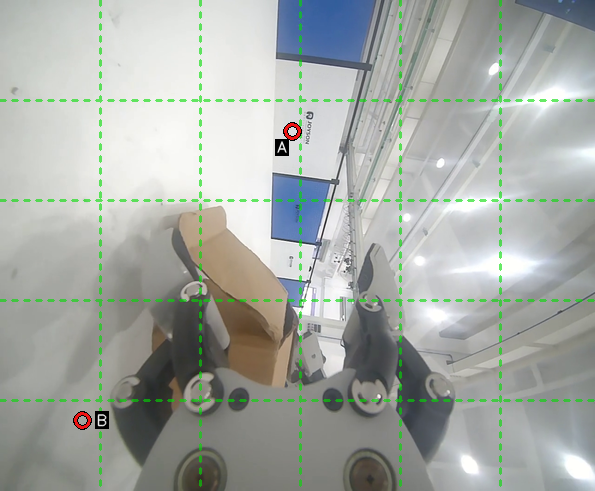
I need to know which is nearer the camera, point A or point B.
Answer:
point B
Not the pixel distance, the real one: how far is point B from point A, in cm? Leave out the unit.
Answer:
321
